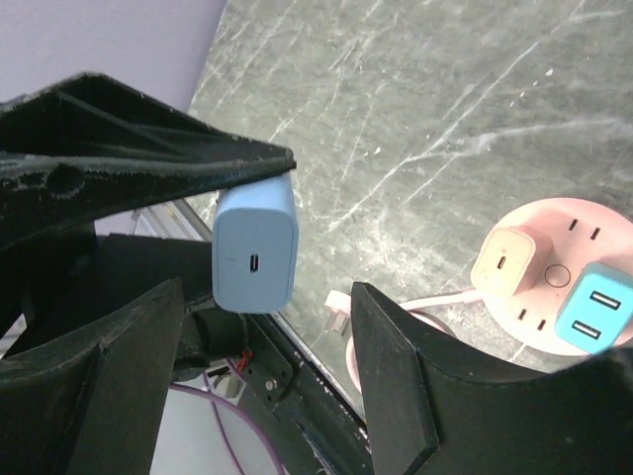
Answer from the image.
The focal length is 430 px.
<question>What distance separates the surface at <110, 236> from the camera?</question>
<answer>approximately 17.9 centimetres</answer>
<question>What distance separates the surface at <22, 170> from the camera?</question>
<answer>approximately 9.2 centimetres</answer>
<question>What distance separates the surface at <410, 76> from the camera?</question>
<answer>approximately 37.9 centimetres</answer>
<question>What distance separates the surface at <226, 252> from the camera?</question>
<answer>approximately 13.9 centimetres</answer>
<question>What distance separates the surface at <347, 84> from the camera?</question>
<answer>approximately 42.3 centimetres</answer>
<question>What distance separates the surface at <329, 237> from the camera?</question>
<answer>approximately 44.0 centimetres</answer>
